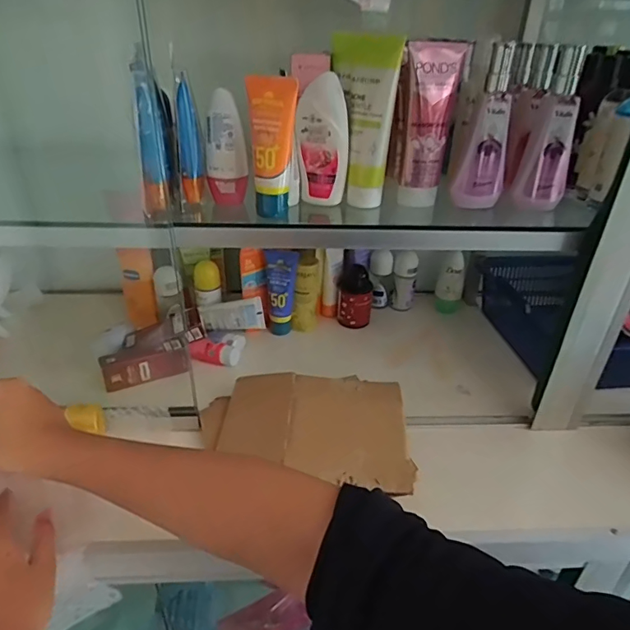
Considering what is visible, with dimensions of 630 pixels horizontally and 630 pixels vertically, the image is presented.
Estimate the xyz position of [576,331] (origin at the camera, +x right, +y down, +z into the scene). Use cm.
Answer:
(31.5, 1.9, 58.3)

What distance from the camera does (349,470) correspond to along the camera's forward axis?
18.98 inches

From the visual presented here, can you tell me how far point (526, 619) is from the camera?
0.269m

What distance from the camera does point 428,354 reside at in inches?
28.32

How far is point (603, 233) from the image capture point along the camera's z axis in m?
0.455

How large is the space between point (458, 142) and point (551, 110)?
9.3 centimetres

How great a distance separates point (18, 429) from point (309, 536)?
0.258m

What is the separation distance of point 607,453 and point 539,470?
11.4 cm

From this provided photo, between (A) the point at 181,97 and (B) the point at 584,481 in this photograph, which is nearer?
(A) the point at 181,97

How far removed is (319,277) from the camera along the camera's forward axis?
29.49 inches

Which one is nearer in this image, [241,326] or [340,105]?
[340,105]

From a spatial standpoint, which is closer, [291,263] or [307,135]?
[307,135]

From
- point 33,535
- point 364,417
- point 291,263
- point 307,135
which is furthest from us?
point 291,263

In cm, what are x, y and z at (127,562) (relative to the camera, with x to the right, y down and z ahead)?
(-17.8, 23.5, 45.8)

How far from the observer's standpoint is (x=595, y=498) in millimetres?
539

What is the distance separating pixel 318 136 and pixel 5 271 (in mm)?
504

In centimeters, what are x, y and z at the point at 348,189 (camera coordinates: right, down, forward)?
(3.6, -13.5, 52.1)

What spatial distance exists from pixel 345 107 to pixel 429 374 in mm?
379

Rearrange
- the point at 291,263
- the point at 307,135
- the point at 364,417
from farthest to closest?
the point at 291,263 > the point at 364,417 > the point at 307,135

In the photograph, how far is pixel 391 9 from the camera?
0.741 meters

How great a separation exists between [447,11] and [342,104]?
1.071 feet

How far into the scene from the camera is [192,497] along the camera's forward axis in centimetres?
35.3

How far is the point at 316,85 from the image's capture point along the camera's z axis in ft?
1.518
